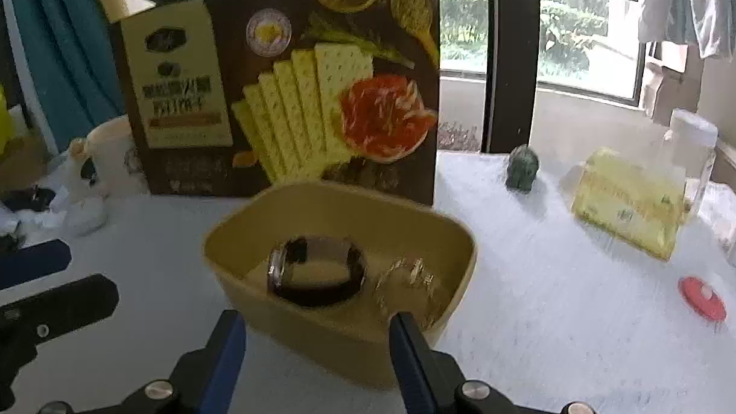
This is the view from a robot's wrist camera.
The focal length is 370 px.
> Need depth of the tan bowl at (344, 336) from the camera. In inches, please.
approximately 6.8 in
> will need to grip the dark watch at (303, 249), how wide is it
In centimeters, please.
approximately 6.5 cm
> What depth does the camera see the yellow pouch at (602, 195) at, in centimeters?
approximately 27.1 cm
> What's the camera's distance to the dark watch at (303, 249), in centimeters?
approximately 26.9 cm
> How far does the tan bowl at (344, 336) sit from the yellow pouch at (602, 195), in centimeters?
approximately 28.7 cm
